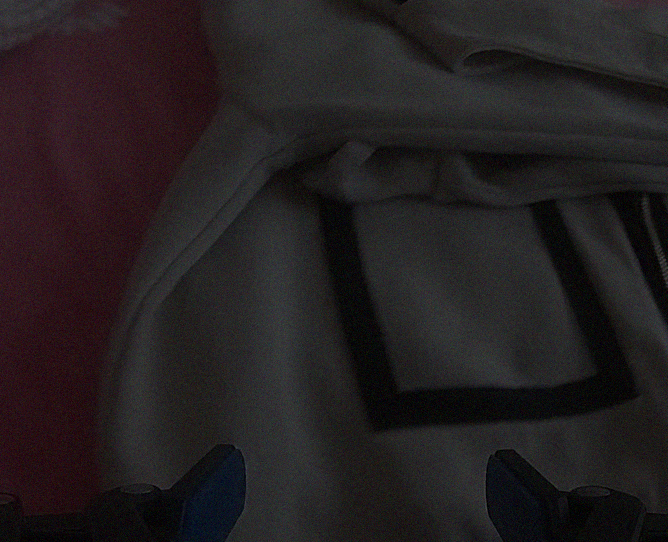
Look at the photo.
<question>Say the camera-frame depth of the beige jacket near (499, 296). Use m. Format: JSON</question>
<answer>{"estimate_m": 0.264}</answer>
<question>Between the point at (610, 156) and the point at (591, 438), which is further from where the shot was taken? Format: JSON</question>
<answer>{"estimate": "point at (610, 156)"}</answer>
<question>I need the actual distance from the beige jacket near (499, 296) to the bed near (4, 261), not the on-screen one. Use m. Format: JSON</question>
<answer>{"estimate_m": 0.204}</answer>
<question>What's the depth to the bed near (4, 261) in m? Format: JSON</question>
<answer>{"estimate_m": 0.232}</answer>
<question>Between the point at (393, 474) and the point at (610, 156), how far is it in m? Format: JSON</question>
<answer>{"estimate_m": 0.196}</answer>
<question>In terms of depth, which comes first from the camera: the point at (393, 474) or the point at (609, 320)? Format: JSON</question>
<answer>{"estimate": "point at (393, 474)"}</answer>
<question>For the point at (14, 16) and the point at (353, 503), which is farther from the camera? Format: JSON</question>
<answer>{"estimate": "point at (14, 16)"}</answer>
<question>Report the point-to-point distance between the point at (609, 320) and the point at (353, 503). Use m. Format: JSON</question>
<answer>{"estimate_m": 0.142}</answer>
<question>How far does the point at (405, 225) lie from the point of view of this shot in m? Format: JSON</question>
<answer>{"estimate_m": 0.278}</answer>
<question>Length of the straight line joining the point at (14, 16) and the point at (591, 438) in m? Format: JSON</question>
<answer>{"estimate_m": 0.347}</answer>
